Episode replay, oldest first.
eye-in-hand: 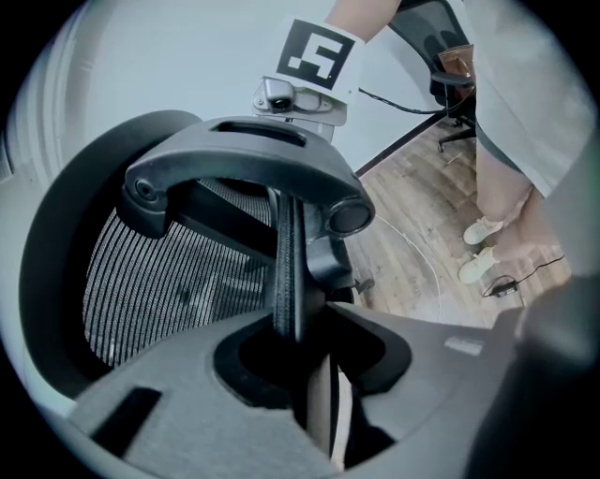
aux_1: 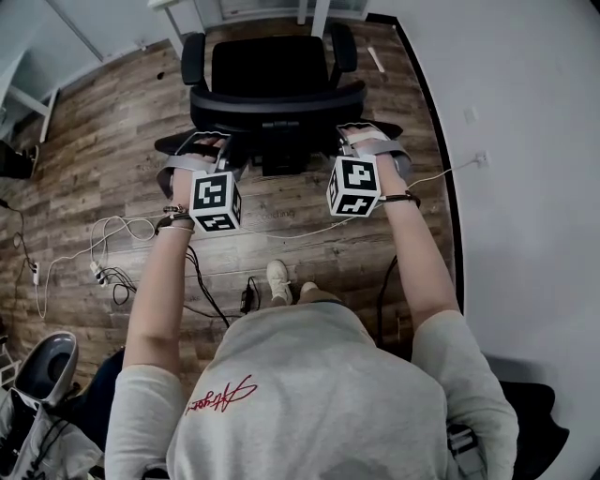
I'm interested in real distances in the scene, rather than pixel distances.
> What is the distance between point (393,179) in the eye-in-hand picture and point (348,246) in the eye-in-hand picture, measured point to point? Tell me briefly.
About 68.3 cm, straight-line.
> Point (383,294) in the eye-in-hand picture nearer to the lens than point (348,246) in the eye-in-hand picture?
Yes
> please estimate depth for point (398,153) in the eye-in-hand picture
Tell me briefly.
It's 102.4 cm away.
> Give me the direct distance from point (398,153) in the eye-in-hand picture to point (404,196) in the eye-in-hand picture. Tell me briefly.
Approximately 49.4 cm.
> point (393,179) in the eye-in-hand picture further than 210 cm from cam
No
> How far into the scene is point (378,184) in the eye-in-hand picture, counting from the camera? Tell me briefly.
It's roughly 109.6 cm from the lens.
